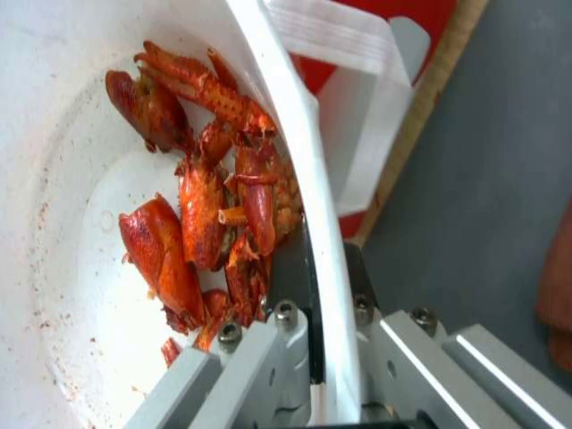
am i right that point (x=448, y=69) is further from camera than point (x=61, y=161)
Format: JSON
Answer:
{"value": true}
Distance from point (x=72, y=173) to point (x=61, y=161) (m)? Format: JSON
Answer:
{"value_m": 0.008}
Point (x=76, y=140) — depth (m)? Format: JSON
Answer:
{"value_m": 0.185}
